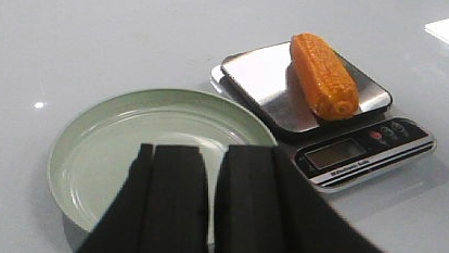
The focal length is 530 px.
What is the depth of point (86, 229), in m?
0.387
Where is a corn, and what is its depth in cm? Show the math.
Location: (323, 75)
Edges: (299, 86), (345, 67)
Span in pixels = √((345 - 299)² + (86 - 67)²) = 50 px
Actual span ≈ 4.7 cm
Distance = focal length · actual span / span in pixels = 530 · 4.7 / 50 = 49.8 cm
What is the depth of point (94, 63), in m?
0.627
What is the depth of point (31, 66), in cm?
61.3
